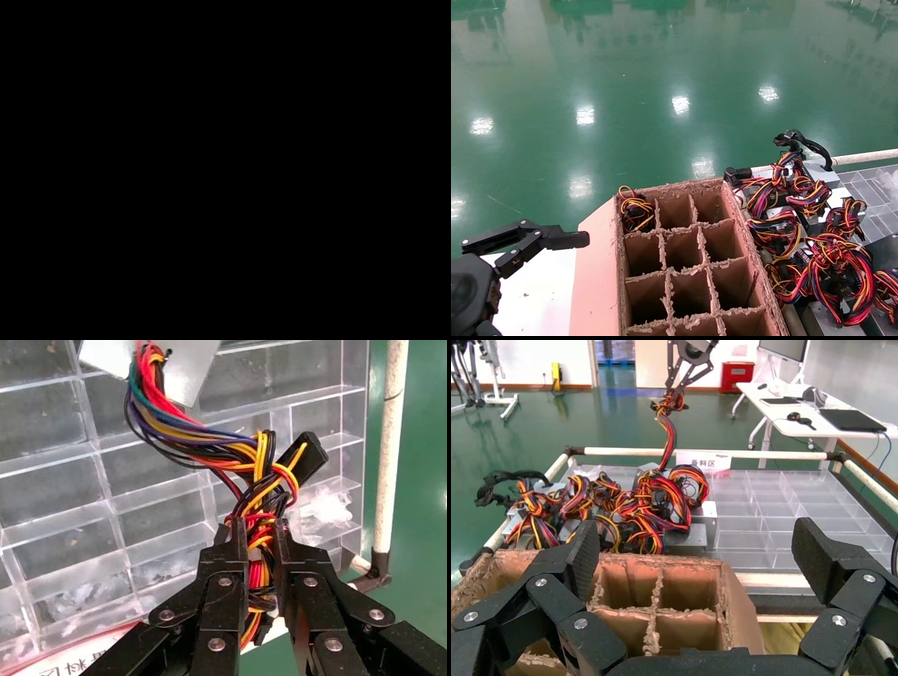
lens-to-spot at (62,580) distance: 51.0 centimetres
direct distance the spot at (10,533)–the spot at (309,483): 43.0 centimetres
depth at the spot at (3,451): 43.4 centimetres
